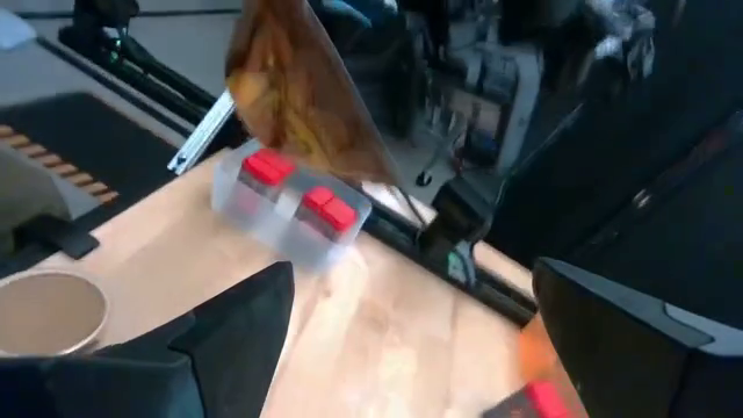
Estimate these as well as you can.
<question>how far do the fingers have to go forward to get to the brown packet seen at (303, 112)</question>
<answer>103 mm.</answer>
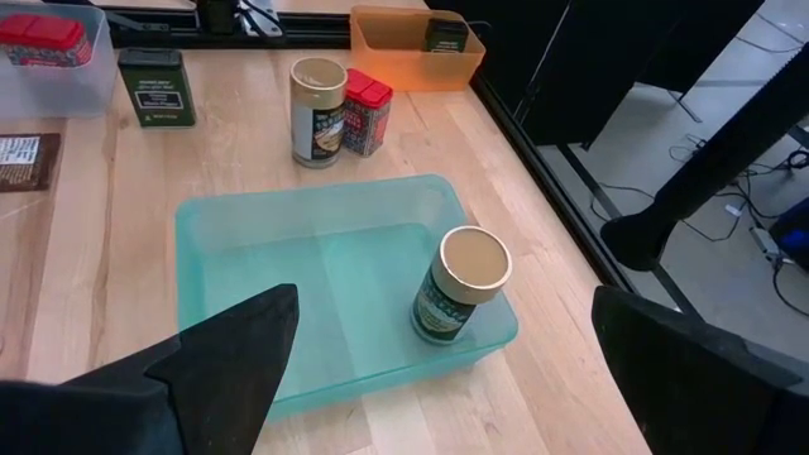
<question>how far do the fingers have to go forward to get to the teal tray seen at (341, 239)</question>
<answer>305 mm.</answer>
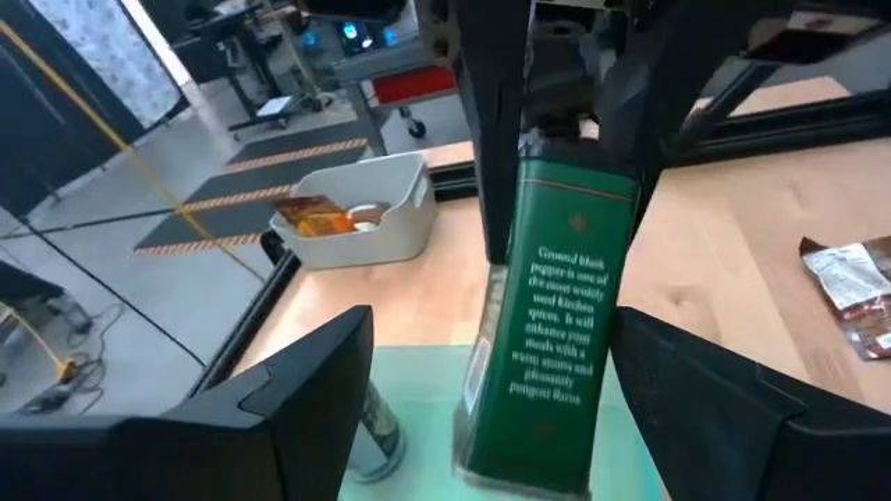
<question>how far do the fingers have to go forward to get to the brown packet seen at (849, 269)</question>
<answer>238 mm.</answer>
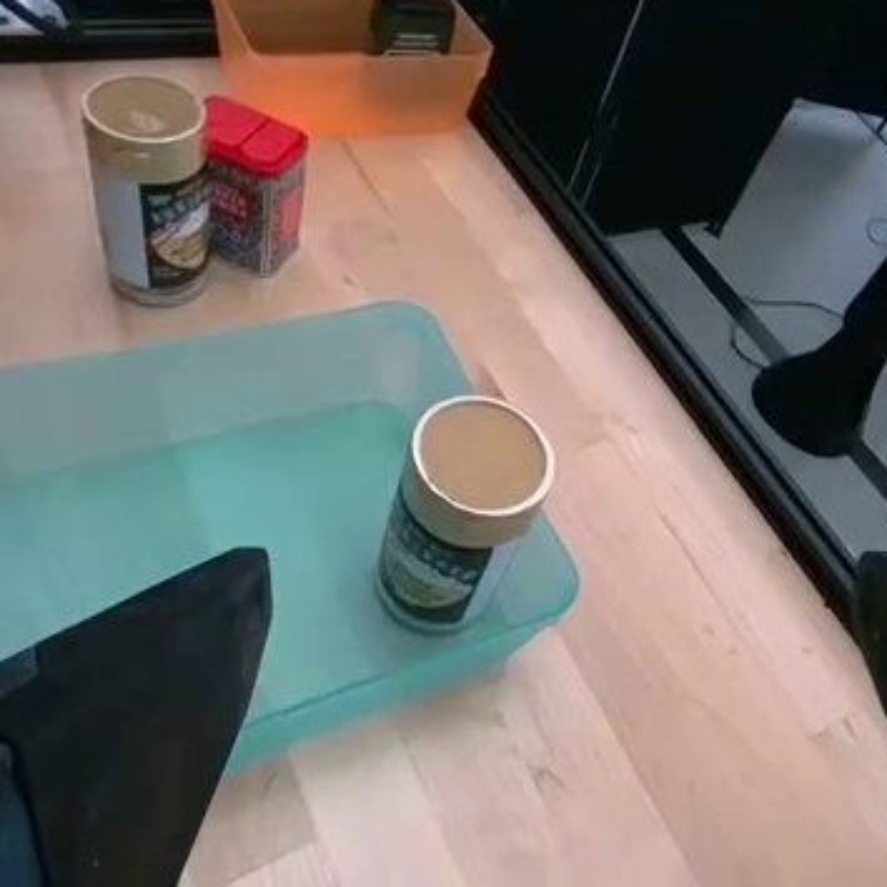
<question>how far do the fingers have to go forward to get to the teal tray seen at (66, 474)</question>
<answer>264 mm.</answer>
